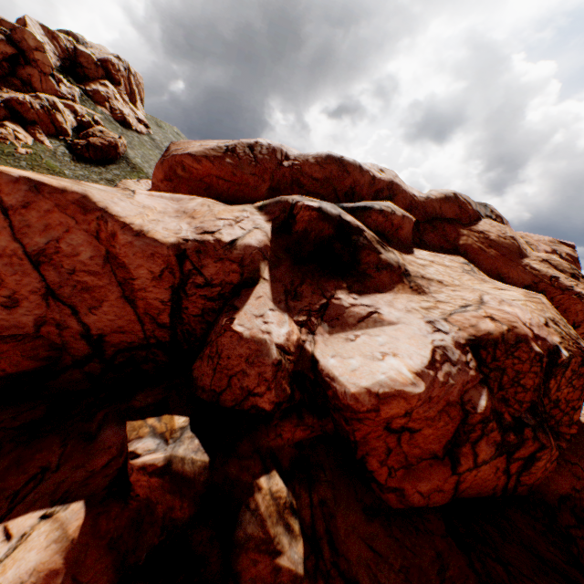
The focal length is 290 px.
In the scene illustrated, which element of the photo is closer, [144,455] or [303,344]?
[144,455]

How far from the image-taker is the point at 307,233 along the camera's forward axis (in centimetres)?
1944

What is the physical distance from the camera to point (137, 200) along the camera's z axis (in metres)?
17.5

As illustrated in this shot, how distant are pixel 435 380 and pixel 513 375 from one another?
4.63 meters

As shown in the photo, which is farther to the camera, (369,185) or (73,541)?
(369,185)

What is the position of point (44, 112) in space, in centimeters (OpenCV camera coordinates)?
(-3972, -2875, 4681)

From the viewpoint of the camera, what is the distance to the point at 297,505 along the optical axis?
444 inches

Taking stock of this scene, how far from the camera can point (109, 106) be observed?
209 ft

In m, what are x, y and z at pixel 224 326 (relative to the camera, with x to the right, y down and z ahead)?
(-3.28, 1.65, 14.11)

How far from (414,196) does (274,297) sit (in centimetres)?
1831

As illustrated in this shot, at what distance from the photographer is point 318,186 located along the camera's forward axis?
24.0 metres

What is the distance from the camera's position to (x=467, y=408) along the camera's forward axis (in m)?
12.7

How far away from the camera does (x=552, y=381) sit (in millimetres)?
14758

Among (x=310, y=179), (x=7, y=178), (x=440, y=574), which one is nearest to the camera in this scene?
(x=440, y=574)

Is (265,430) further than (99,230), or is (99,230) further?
(99,230)

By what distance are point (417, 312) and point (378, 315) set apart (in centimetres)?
233

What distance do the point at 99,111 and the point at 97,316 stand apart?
6639 cm

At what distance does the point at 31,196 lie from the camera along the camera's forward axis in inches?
577

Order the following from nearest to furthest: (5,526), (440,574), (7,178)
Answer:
(5,526)
(440,574)
(7,178)

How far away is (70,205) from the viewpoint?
15.1 m

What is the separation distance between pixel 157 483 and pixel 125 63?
9432 cm

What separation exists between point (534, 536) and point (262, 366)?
14440 mm

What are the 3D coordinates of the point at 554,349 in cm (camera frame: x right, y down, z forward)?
(1307, 289, 1455)
